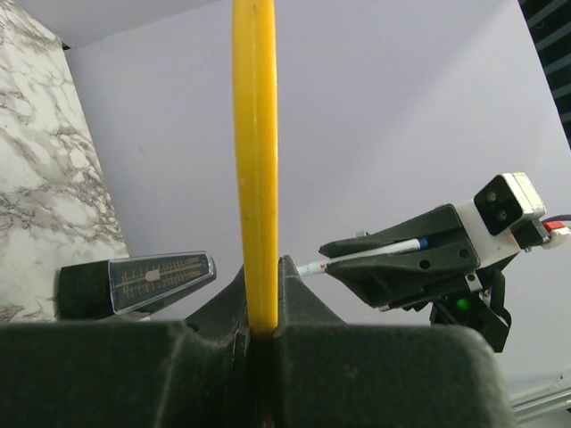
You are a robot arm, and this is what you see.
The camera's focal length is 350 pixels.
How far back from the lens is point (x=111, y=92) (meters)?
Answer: About 0.757 m from the camera.
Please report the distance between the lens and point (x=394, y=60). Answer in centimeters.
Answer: The camera is 75.3 cm from point (x=394, y=60).
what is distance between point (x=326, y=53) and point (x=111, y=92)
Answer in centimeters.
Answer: About 47.8 cm apart.
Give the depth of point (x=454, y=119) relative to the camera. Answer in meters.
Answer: It's about 0.755 m away.
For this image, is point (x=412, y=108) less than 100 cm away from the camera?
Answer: Yes
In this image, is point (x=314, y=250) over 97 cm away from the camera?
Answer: No
